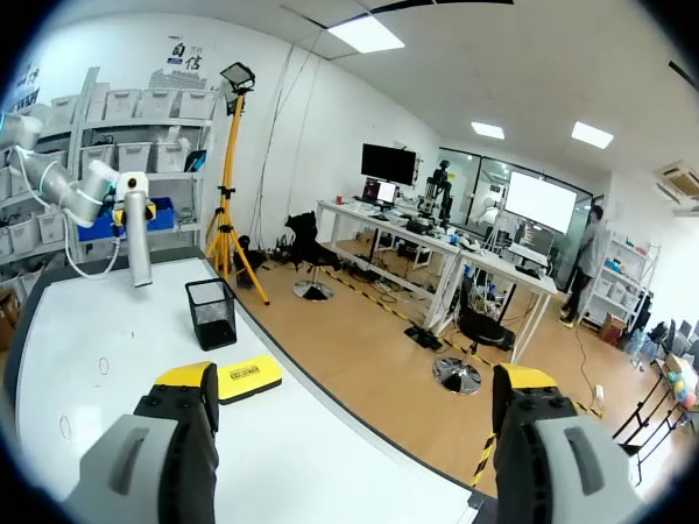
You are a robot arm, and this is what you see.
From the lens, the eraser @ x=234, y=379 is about 29.3 cm away.
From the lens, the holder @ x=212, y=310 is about 34.0 cm away.
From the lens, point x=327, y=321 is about 186.6 cm away.
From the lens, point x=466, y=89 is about 236.5 cm away.
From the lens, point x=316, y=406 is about 31.0 cm away.
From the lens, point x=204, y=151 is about 153.0 cm away.
